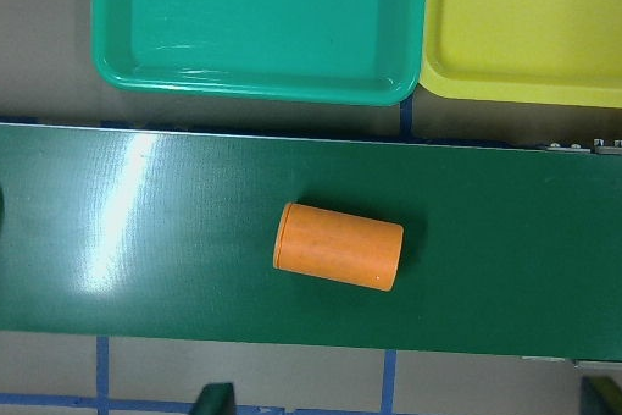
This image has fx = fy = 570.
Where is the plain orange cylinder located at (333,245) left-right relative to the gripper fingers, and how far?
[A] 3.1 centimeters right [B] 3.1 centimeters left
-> B
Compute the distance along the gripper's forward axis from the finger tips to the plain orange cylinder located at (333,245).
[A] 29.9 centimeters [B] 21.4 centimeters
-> B
